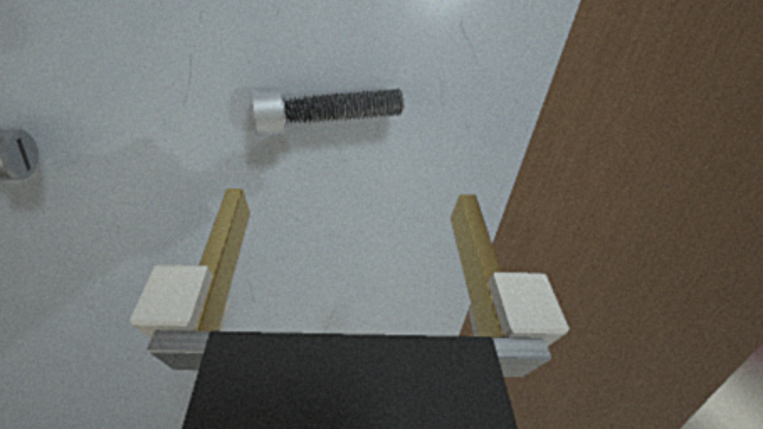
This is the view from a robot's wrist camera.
Input: Tell the distance of the fingers tips to the bolt near (320,108).
[A] 6.2 cm
[B] 9.3 cm
Output: B
Input: Tell the distance of the fingers tips to the surface at (224,61).
[A] 35.1 cm
[B] 21.9 cm
[C] 13.6 cm
Output: C
Input: Tell the distance of the fingers tips to the surface at (103,175).
[A] 29.3 cm
[B] 45.0 cm
[C] 19.0 cm
[D] 12.4 cm
Output: C
Input: Tell the distance of the fingers tips to the surface at (76,101).
[A] 31.7 cm
[B] 18.9 cm
Output: B
